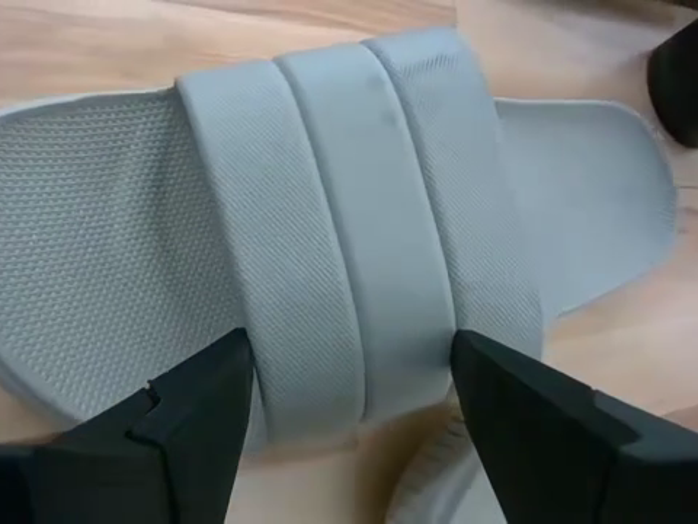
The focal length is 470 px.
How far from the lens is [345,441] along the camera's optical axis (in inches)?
6.19

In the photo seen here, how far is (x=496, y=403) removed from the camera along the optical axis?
0.287 feet

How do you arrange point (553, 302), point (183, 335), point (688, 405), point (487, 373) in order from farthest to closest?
point (688, 405), point (553, 302), point (183, 335), point (487, 373)

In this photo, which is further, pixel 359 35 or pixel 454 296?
pixel 359 35

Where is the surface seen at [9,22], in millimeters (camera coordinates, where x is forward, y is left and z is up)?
(131, 100, 71)

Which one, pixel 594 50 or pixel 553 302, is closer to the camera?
pixel 553 302

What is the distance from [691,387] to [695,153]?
134mm

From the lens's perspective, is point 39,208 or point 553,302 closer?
point 39,208

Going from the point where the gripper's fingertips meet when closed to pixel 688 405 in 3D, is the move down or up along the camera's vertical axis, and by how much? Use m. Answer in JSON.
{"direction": "down", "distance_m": 0.052}

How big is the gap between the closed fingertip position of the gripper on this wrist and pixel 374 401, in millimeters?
14

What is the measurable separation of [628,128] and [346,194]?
0.525ft

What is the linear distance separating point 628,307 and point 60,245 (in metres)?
0.24

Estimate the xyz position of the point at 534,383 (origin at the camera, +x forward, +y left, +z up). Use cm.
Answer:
(7.8, -3.0, -2.0)

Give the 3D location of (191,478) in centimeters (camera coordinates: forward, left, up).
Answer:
(6.5, 2.2, -3.1)

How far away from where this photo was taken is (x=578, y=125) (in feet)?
0.65

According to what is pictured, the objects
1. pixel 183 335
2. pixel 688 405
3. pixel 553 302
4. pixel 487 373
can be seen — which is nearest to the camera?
pixel 487 373

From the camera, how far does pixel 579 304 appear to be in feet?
0.59

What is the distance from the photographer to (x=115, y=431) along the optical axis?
0.190ft

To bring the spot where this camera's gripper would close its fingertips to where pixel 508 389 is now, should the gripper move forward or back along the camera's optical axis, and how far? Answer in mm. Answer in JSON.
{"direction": "back", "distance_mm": 27}

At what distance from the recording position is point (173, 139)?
0.12 metres

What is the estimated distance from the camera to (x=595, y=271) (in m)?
0.19

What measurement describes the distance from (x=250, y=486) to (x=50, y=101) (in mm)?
123

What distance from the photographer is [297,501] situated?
148 millimetres

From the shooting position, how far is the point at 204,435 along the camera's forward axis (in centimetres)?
7.0

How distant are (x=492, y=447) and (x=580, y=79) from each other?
22.3 cm

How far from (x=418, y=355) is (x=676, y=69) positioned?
23.2cm

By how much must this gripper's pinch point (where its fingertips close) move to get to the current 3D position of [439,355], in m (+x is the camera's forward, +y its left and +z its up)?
(0.004, -0.020, -0.002)
